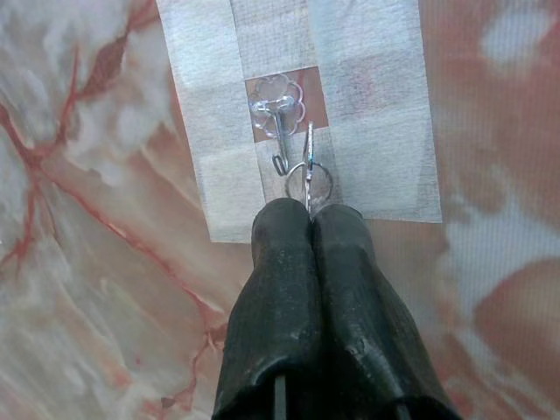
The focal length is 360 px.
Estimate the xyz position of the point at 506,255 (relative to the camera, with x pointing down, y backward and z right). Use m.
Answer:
(0.015, -0.115, 0.074)

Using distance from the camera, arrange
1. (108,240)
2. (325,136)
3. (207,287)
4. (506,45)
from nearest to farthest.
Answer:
(506,45)
(325,136)
(207,287)
(108,240)

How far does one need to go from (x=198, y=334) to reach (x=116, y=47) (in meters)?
0.149

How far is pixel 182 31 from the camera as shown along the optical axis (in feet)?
0.455

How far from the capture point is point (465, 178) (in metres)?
0.113

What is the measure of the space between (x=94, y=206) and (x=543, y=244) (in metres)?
0.208

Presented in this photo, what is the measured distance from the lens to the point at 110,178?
0.185 metres

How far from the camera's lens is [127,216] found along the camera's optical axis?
18.9 centimetres

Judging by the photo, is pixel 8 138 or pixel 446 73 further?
pixel 8 138

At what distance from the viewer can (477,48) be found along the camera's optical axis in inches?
3.97

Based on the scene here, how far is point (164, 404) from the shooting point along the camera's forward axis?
0.233 metres

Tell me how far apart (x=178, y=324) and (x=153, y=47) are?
0.143 meters

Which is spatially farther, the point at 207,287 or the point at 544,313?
the point at 207,287

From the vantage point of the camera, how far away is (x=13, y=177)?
0.738 feet

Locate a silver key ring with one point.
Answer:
(308,179)

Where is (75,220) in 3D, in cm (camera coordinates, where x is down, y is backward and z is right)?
(0.6, -21.0, -12.3)

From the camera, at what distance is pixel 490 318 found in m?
0.124

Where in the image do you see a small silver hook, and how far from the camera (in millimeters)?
(280,131), 134 millimeters

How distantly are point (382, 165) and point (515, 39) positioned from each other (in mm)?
50
